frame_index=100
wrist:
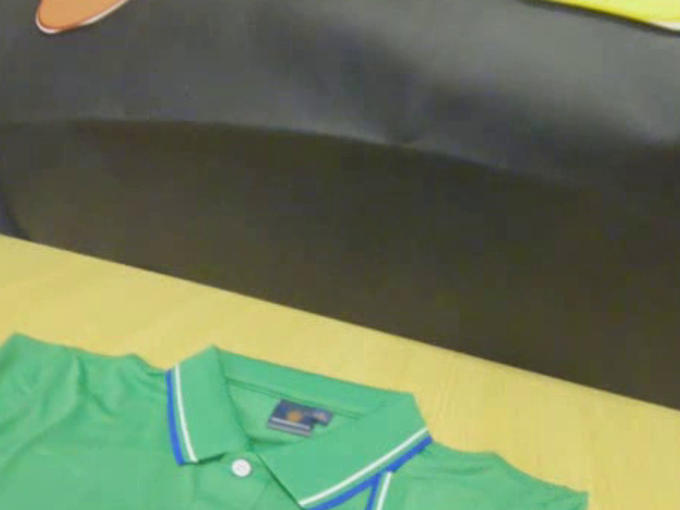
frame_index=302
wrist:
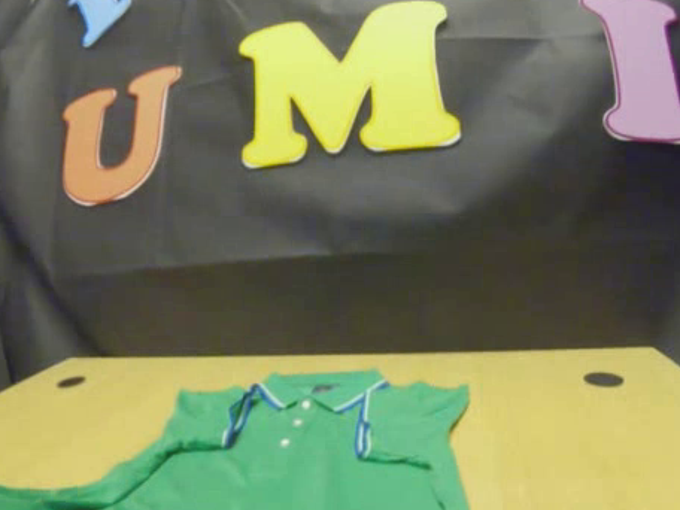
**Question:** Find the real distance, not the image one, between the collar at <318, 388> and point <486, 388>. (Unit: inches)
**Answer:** 8.7 inches.

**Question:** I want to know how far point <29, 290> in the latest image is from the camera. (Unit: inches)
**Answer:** 36.5 inches.

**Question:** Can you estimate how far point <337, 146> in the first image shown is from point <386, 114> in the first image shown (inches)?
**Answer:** 1.9 inches.

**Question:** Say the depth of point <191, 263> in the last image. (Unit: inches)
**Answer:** 30.9 inches.

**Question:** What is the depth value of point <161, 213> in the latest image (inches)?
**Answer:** 31.8 inches.

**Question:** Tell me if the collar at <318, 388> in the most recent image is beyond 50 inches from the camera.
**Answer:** No.

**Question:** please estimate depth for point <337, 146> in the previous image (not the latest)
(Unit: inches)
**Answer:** 14.4 inches.

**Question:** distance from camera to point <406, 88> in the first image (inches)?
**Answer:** 13.4 inches.

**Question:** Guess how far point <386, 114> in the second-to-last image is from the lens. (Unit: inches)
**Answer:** 13.7 inches.

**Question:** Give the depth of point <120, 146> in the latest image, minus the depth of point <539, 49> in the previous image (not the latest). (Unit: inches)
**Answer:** 21.8 inches.

